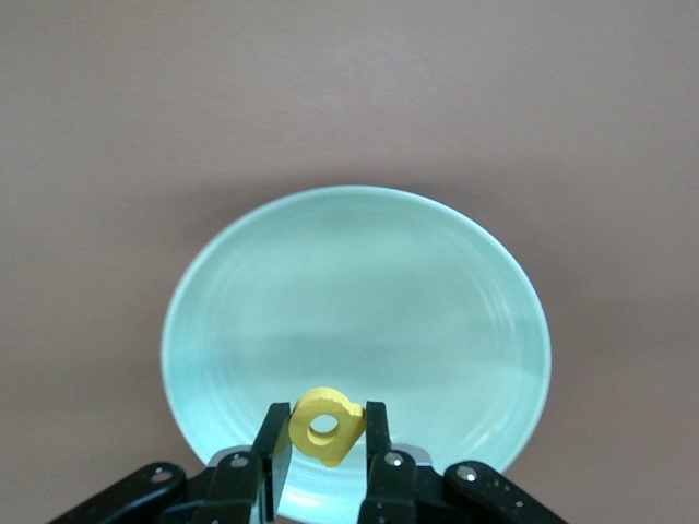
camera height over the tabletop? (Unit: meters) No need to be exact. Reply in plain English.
The camera is at 0.22 m.
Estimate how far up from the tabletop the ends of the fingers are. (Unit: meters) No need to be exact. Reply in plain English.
The tips are 0.08 m up.
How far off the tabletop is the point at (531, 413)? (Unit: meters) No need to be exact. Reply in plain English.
Its height is 0.02 m.
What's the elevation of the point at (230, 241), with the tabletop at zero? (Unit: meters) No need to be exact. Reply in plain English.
It's 0.02 m up.
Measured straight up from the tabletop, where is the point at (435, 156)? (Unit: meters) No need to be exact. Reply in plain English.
It's 0.00 m up.
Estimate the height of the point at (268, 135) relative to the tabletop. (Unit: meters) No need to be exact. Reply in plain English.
It's 0.00 m up.
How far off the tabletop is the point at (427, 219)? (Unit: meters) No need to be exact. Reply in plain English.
It's 0.02 m up.
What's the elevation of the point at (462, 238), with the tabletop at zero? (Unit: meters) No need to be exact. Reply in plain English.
It's 0.02 m up.
